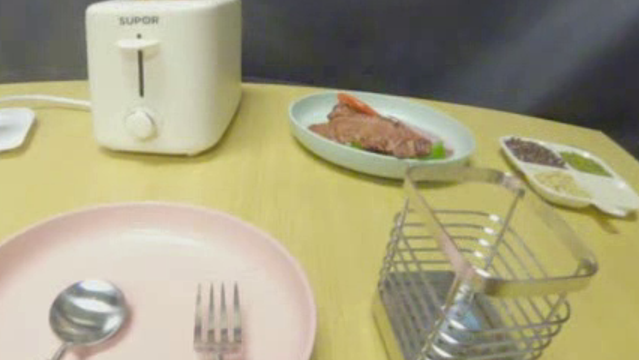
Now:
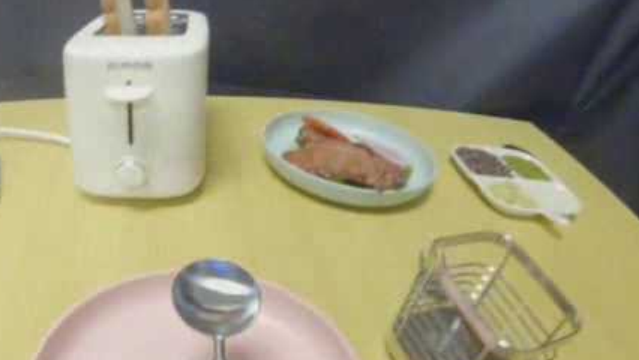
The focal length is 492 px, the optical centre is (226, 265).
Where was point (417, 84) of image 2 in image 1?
[479, 84]
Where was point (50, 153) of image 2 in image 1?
[85, 117]
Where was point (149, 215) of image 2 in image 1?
[158, 169]
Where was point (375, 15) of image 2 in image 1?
[433, 11]
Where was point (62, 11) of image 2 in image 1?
hidden
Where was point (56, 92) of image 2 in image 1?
hidden
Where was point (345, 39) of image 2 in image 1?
[403, 35]
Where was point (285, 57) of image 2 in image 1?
[343, 52]
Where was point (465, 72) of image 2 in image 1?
[529, 74]
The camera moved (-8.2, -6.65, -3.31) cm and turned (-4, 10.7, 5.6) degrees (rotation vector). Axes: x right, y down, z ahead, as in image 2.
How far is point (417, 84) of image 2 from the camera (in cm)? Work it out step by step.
Match in image 1: (479, 84)
Lens distortion: too large to triangulate
Depth by eye ≈ 76.6 cm
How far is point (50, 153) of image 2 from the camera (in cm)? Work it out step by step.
Match in image 1: (85, 117)
Lens distortion: too large to triangulate
Depth by eye ≈ 52.9 cm
